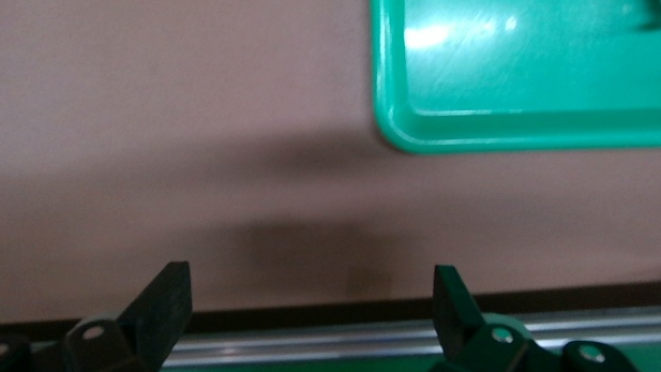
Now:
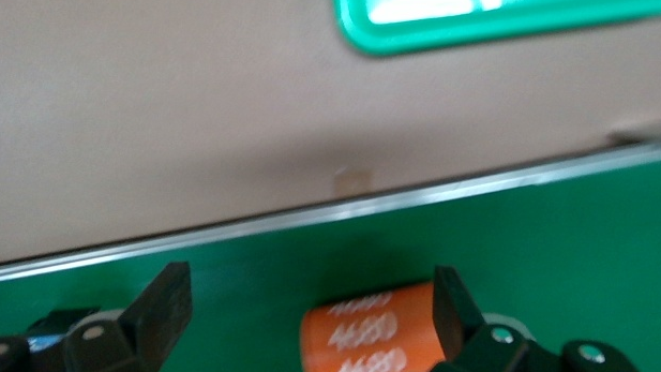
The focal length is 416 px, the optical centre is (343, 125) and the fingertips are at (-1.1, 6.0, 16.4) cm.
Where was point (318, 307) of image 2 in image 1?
out of view
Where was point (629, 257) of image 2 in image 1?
out of view
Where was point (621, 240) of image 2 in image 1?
out of view
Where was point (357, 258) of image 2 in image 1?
out of view
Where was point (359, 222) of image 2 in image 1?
[378, 365]
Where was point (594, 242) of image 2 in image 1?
out of view
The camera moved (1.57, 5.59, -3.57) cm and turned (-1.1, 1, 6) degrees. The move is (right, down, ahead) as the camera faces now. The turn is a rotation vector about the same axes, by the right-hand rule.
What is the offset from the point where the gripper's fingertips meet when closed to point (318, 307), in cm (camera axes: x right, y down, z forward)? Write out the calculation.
Same point in image 1: out of view, so can't triangulate
Depth by eye ≈ 24.7 cm
Right of the camera = (x − centre x) × depth ÷ focal length = (318 − 343) × 24.7 ÷ 416 = -1.5 cm
Down from the camera = (y − centre y) × depth ÷ focal length = (307 − 125) × 24.7 ÷ 416 = 10.8 cm
Offset = (right, down, depth) − fingertips = (-1.5, 10.8, 24.7) − (-1.1, 6.0, 16.4) = (-0.4, 4.8, 8.3) cm
Between the fingers? no
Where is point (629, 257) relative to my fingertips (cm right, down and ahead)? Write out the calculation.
Same point in image 1: out of view, so can't triangulate
Depth by eye ≈ 23.5 cm
Right of the camera ≈ 16.4 cm
Down from the camera ≈ 7.6 cm
Offset = (right, down, depth) − fingertips = (16.4, 7.6, 23.5) − (-1.1, 6.0, 16.4) = (17.5, 1.6, 7.1) cm
Between the fingers? no
